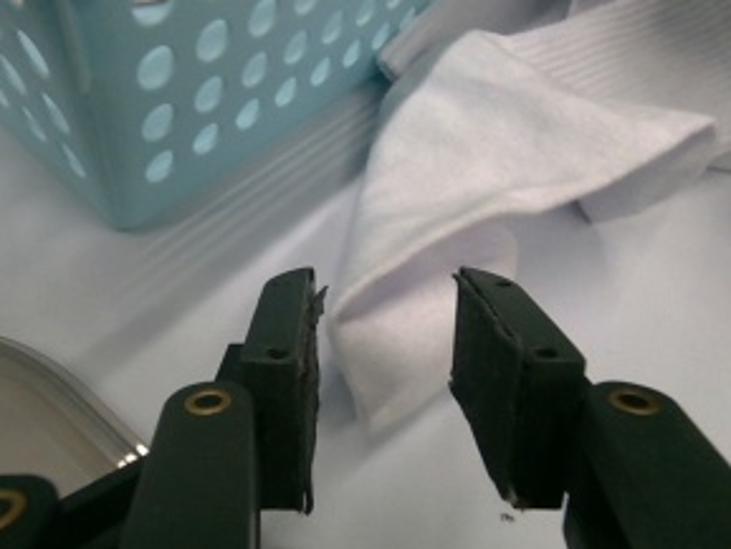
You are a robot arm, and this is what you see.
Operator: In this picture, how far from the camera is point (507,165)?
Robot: 145 mm
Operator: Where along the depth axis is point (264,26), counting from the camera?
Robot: 127 mm
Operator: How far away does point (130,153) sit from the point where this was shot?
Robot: 119 mm
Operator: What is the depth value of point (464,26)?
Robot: 200 mm
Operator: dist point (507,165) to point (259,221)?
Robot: 70 mm
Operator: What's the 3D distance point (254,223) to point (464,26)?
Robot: 109 mm
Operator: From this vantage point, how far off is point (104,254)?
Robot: 141 mm
